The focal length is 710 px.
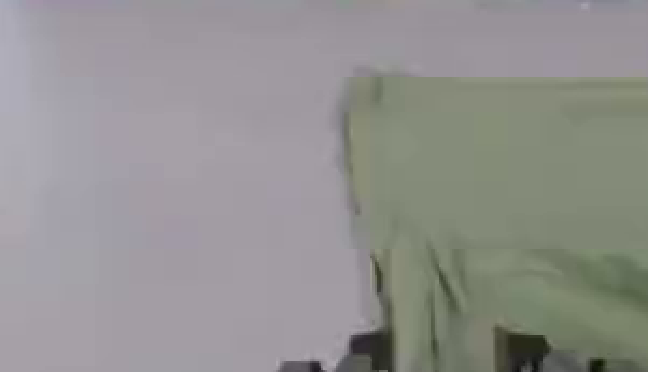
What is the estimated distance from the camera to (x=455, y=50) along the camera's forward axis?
1.841ft

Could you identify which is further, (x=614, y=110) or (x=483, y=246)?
(x=614, y=110)

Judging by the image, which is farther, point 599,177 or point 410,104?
point 410,104

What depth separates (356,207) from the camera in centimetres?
39.5

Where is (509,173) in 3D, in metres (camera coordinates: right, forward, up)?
(0.109, 0.408, 0.008)

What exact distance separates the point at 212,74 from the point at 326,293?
0.246m

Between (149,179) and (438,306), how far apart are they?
193 millimetres

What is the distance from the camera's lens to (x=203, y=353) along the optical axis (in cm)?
31.3

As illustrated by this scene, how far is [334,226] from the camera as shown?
38.3 cm

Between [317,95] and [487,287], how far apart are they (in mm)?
225

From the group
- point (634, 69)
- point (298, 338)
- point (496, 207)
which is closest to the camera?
point (298, 338)

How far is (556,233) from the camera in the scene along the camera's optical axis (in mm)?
360

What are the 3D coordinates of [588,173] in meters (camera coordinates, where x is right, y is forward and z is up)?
(0.158, 0.407, 0.008)

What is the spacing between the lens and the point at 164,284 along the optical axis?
0.349 meters

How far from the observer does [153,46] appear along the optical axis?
572 mm

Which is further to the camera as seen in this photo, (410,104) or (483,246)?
(410,104)

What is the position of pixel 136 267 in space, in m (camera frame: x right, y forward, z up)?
(-0.090, 0.360, -0.040)

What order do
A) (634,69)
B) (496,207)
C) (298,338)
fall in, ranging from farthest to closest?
1. (634,69)
2. (496,207)
3. (298,338)

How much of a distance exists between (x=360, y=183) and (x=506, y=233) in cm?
8.8

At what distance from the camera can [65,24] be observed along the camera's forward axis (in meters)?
0.605

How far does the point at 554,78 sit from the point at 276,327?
29.7cm

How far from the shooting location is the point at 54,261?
1.194 ft

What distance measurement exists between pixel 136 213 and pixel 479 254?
184 mm
